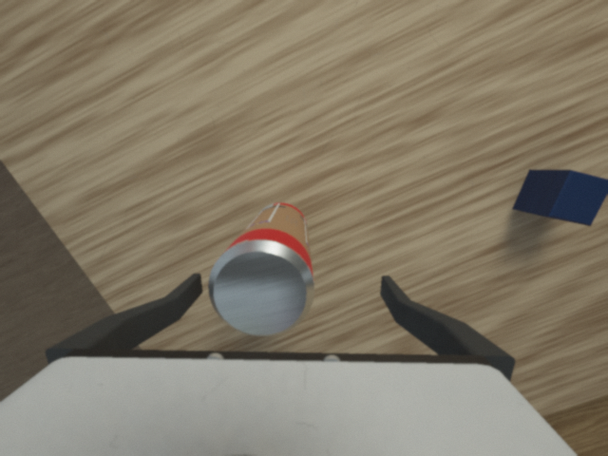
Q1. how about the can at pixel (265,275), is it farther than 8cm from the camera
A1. Yes

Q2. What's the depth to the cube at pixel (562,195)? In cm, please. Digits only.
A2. 20.3

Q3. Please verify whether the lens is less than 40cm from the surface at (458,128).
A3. Yes

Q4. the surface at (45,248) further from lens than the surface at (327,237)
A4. Yes

